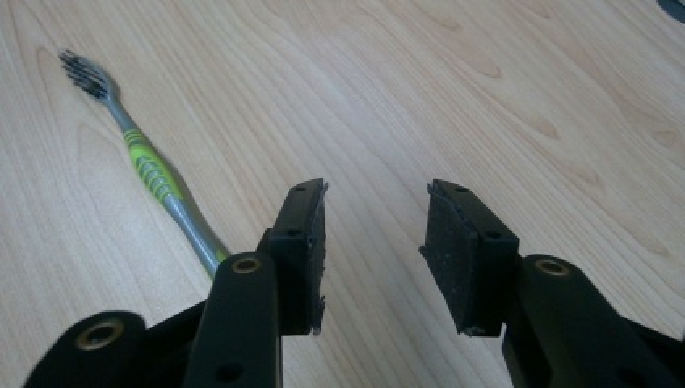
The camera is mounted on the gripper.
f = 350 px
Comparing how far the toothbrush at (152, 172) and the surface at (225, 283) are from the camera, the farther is the toothbrush at (152, 172).
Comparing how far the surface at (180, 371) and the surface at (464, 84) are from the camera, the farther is the surface at (464, 84).
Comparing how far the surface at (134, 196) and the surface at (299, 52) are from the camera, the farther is the surface at (299, 52).
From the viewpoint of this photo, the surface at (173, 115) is 194 mm away.
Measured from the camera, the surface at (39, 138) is 184 mm away.
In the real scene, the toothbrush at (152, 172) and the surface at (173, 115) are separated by 40 mm, point to point.
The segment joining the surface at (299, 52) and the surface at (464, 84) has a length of 102 mm.
